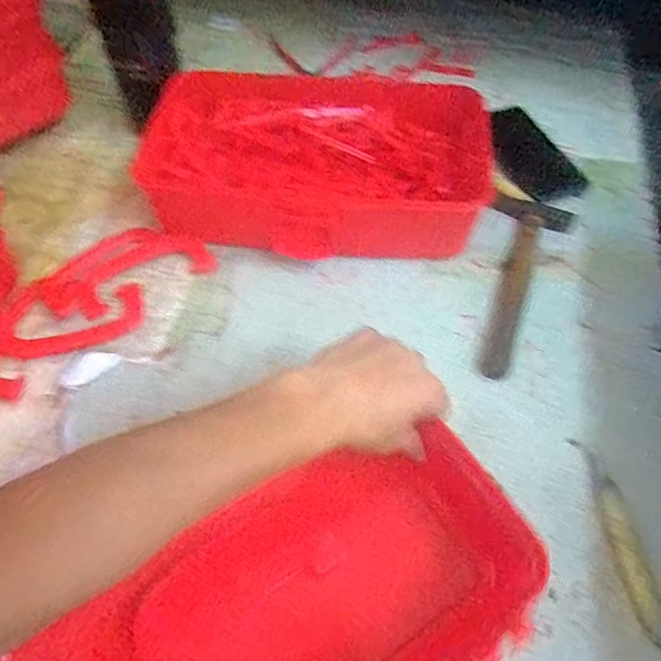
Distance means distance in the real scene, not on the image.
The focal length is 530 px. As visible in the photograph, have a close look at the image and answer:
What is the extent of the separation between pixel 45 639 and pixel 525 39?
915 millimetres

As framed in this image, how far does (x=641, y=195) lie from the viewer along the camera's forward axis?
2.060 feet

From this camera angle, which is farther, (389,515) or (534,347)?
(534,347)

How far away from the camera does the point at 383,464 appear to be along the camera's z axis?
423mm

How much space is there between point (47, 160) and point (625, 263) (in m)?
0.675

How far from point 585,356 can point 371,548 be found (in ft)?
0.901

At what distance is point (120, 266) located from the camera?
549 mm

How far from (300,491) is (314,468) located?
0.069 feet

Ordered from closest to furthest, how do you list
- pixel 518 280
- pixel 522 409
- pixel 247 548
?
1. pixel 247 548
2. pixel 522 409
3. pixel 518 280

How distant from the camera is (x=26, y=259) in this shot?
547mm

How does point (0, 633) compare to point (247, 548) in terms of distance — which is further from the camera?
point (247, 548)

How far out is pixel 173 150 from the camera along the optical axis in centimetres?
57.2

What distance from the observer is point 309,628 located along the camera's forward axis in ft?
1.250

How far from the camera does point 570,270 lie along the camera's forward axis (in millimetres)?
555

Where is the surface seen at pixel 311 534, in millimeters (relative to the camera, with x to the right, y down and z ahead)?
(-15, 158, 412)

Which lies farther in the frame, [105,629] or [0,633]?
[105,629]

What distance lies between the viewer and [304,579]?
1.308ft

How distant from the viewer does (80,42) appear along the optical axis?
0.655m

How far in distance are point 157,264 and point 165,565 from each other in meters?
0.295

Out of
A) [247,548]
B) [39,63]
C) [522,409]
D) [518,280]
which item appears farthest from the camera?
[39,63]

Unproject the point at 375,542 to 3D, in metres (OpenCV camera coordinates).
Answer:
(0.034, 0.161, 0.402)

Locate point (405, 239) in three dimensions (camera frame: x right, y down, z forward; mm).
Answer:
(80, -97, 569)

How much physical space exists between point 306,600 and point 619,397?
12.82 inches
